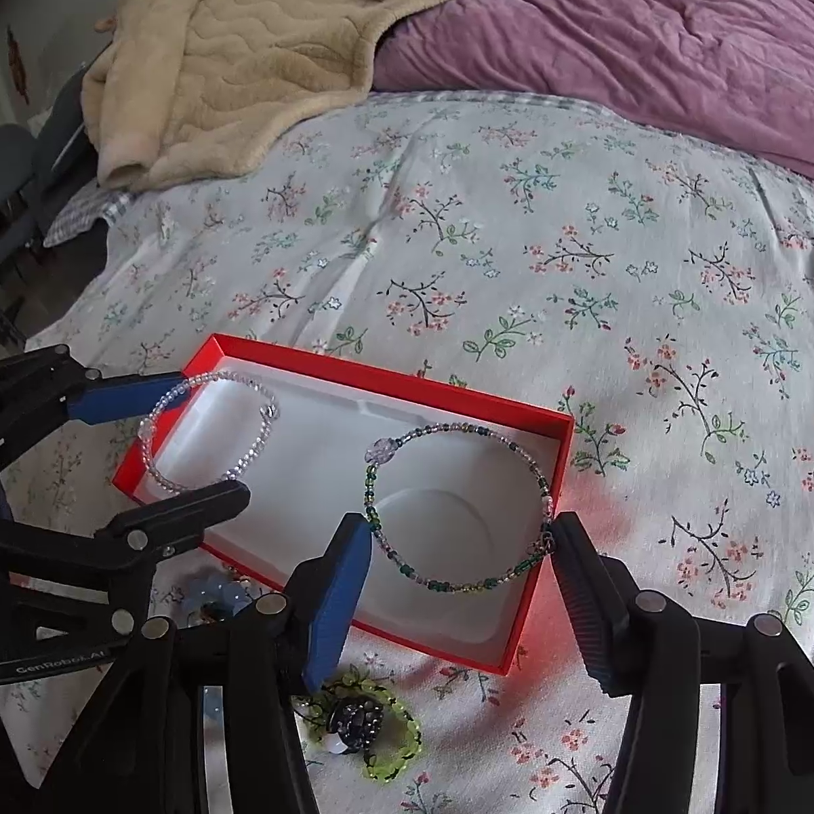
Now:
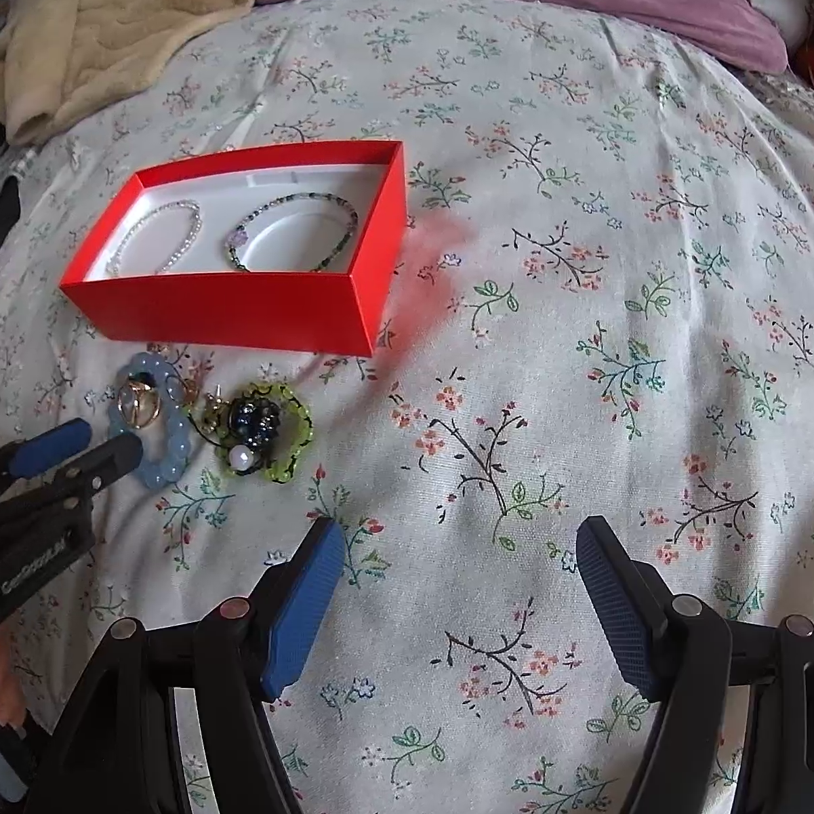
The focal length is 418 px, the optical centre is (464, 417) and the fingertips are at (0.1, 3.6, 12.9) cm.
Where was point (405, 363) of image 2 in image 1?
[535, 699]
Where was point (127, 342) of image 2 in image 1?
[200, 551]
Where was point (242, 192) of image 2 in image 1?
[352, 414]
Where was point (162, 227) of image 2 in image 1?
[241, 411]
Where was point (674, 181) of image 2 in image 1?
out of view
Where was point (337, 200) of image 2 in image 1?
[482, 484]
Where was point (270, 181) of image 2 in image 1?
[391, 416]
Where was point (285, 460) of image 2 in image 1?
[385, 760]
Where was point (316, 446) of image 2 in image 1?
[423, 758]
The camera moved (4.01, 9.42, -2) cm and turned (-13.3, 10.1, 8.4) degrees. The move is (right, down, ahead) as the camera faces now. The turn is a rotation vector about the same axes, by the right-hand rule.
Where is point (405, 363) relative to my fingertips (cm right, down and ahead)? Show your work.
Same point in image 1: (535, 699)
Lens distortion: too large to triangulate
Depth ~ 18.0 cm
Right of the camera = (x - centre x) * depth / focal length = (405 - 464) * 18.0 / 418 = -2.5 cm
Down from the camera = (y - centre y) * depth / focal length = (363 - 417) * 18.0 / 418 = -2.3 cm
Offset = (right, down, depth) - fingertips = (-2.5, -2.3, 18.0) - (0.1, 3.6, 12.9) = (-2.6, -5.9, 5.1) cm
Is that point where the fingertips would close? no
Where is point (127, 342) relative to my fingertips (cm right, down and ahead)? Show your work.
Same point in image 1: (200, 551)
Lens distortion: too large to triangulate
Depth ~ 18.6 cm
Right of the camera ~ -20.1 cm
Down from the camera ~ -4.4 cm
Offset = (right, down, depth) - fingertips = (-20.1, -4.4, 18.6) - (0.1, 3.6, 12.9) = (-20.2, -8.0, 5.7) cm
Is that point where the fingertips would close? no
